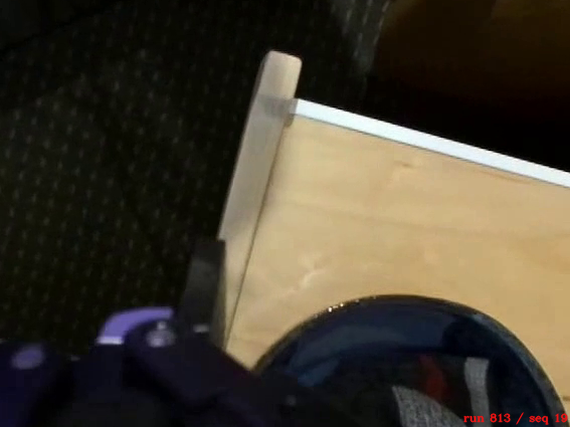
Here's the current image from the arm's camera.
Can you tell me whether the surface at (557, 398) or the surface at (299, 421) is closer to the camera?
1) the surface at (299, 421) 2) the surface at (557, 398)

1

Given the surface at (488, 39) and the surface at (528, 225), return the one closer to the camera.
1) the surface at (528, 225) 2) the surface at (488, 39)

1

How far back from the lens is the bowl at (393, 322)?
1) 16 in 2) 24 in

1

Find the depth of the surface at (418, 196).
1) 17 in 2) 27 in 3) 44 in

1

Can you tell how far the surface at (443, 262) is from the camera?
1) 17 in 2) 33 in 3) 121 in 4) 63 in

1

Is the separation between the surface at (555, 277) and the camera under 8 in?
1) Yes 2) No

2

